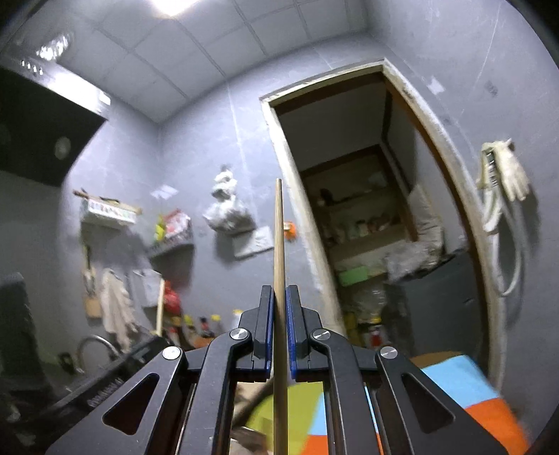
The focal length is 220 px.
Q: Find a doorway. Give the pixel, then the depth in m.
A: (367, 210), 2.00 m
